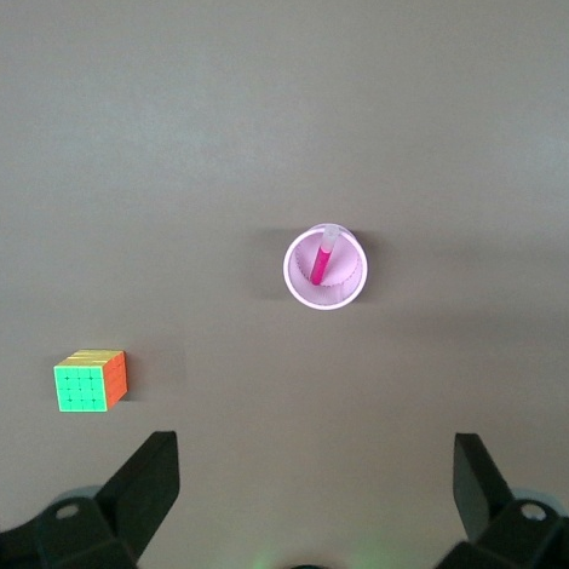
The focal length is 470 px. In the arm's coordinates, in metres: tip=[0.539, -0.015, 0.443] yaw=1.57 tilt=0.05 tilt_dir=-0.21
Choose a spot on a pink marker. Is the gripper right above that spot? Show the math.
Pink marker: at (331, 230)
Going straight down, the gripper lands at: (340, 291)
Gap right in the picture ≈ -0.007 m
Gap up in the picture ≈ 0.074 m
Picture right, in the arm's axes = (cos(yaw), sin(yaw)) = (cos(1.57), sin(1.57)) = (0.001, 1.000)
Picture up, in the arm's axes = (-sin(yaw), cos(yaw)) = (-1.000, 0.001)
Move = gap right × picture right + gap up × picture up = -0.007 × (0.001, 1.000) + 0.074 × (-1.000, 0.001) = (-0.074, -0.007) m
Goal = tip + move = (0.539, -0.015) + (-0.074, -0.007) = (0.465, -0.022) m
Distance to move = √((-0.074)² + (-0.007)²) = 0.074 m
Lined up (within 0.02 m)? 0.074 ≥ 0.02, so no
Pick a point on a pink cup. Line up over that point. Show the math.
Pink cup: at (344, 279)
Going straight down, the gripper lands at: (340, 291)
Gap right in the picture ≈ 0.004 m
Gap up in the picture ≈ 0.010 m
Picture right, in the arm's axes = (cos(yaw), sin(yaw)) = (cos(1.57), sin(1.57)) = (0.001, 1.000)
Picture up, in the arm's axes = (-sin(yaw), cos(yaw)) = (-1.000, 0.001)
Move = gap right × picture right + gap up × picture up = 0.004 × (0.001, 1.000) + 0.010 × (-1.000, 0.001) = (-0.010, 0.004) m
Goal = tip + move = (0.539, -0.015) + (-0.010, 0.004) = (0.529, -0.011) m
Distance to move = √((-0.010)² + 0.004²) = 0.011 m
Lined up to begin with (within 0.02 m)? 0.011 < 0.02, so yes
